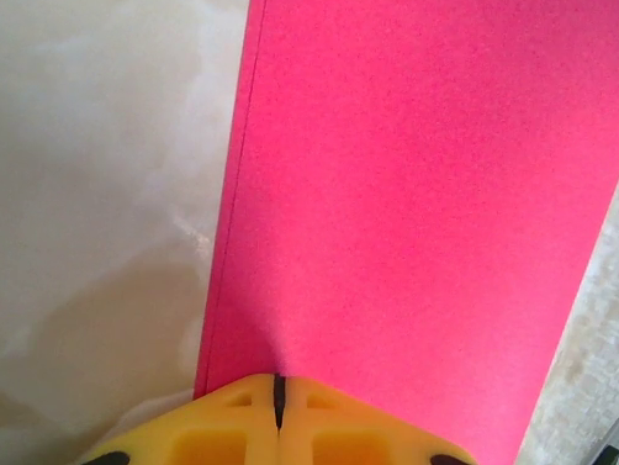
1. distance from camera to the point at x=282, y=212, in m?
~0.081 m
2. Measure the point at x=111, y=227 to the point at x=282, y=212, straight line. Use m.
~0.029 m
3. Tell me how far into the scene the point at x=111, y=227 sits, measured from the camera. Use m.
~0.061 m
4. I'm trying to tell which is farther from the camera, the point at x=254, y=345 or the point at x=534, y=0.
the point at x=534, y=0
